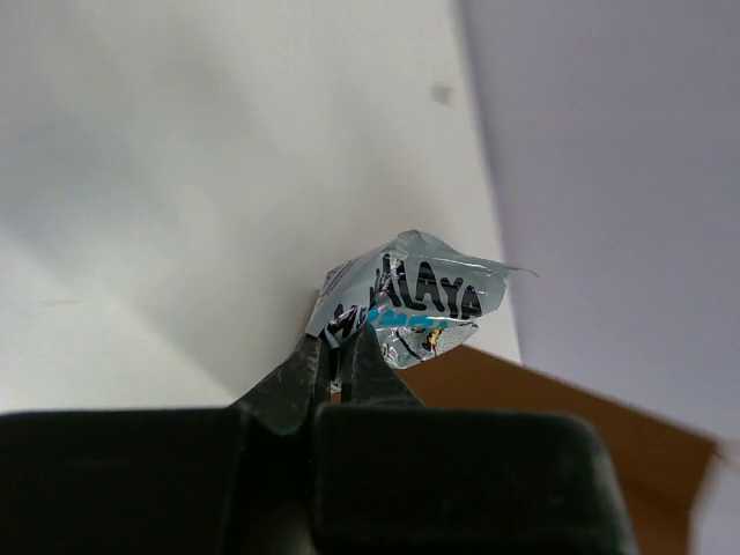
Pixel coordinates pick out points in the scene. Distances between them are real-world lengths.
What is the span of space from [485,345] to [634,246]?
253mm

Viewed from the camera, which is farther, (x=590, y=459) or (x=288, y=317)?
(x=288, y=317)

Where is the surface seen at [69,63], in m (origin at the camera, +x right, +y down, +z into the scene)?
(-0.141, -0.106, 0.218)

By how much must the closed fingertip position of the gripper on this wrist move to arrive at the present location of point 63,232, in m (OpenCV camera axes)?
(-0.146, -0.042, 0.079)

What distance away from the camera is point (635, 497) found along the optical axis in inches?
8.78

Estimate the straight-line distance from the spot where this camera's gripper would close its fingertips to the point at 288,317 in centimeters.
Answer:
22.0

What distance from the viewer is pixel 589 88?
1.433 ft

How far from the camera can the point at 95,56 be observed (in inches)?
8.90

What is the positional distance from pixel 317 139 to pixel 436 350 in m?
0.24

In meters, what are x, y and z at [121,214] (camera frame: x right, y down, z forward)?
(-0.132, -0.037, 0.249)

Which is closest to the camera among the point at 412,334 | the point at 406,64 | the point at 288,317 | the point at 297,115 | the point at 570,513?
the point at 570,513

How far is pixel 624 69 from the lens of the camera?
408mm

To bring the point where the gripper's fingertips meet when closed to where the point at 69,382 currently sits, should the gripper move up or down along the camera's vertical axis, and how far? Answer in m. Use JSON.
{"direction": "down", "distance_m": 0.037}

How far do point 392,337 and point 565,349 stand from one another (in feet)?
2.33

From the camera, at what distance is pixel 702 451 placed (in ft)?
0.71

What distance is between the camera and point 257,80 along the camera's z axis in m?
0.30

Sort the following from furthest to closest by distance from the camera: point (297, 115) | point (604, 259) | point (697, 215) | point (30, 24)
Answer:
point (604, 259)
point (697, 215)
point (297, 115)
point (30, 24)

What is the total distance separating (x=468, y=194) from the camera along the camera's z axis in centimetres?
57.7

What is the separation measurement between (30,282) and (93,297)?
30 millimetres

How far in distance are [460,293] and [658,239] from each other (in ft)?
1.59

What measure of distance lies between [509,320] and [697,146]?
1.331ft

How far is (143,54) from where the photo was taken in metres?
0.24

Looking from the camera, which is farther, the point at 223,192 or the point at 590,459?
the point at 223,192

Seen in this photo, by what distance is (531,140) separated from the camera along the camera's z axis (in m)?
0.51

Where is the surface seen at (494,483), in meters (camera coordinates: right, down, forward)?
(0.009, 0.014, 0.031)

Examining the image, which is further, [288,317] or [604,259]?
[604,259]

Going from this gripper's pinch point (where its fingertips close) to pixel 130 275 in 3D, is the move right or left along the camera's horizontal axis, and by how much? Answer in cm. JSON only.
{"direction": "left", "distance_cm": 12.7}
